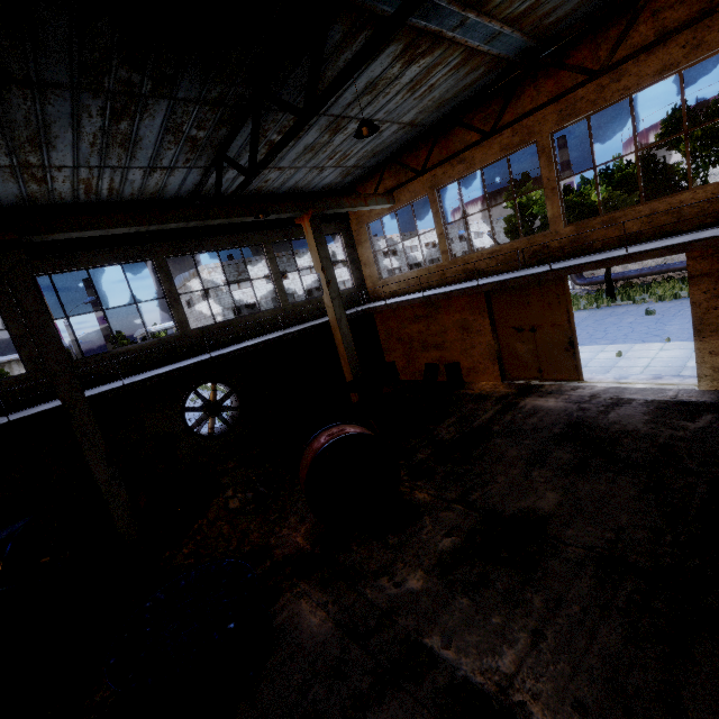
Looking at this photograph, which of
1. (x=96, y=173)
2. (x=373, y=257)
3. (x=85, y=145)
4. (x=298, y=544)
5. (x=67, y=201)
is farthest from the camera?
(x=373, y=257)

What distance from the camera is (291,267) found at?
4047 centimetres

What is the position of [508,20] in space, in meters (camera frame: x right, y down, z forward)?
(3.37, -7.67, 8.14)

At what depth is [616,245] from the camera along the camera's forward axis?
32.2 feet

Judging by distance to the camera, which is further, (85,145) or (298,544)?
(85,145)

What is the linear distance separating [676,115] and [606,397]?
64.7 ft

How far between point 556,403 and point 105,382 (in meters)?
13.9

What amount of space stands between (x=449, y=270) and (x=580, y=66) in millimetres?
6598

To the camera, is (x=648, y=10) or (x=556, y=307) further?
(x=556, y=307)

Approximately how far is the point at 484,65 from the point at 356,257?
29.5 ft

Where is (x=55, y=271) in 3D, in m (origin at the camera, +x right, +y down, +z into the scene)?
(-8.88, -2.58, 10.51)

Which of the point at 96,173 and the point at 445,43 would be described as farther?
the point at 96,173

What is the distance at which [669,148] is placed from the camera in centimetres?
2031

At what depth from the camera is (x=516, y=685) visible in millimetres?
4145

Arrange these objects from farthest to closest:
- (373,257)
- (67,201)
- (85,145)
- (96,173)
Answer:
(373,257)
(67,201)
(96,173)
(85,145)

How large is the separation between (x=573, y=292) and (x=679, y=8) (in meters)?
23.6

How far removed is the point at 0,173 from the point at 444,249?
1288cm

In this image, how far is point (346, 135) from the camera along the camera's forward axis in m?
11.5

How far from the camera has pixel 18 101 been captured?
6492 millimetres

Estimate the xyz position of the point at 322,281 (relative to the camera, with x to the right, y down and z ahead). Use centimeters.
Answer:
(-130, -278, 1281)

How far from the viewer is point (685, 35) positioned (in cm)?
774

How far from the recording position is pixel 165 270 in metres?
12.3

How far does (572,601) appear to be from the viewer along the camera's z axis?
16.1ft
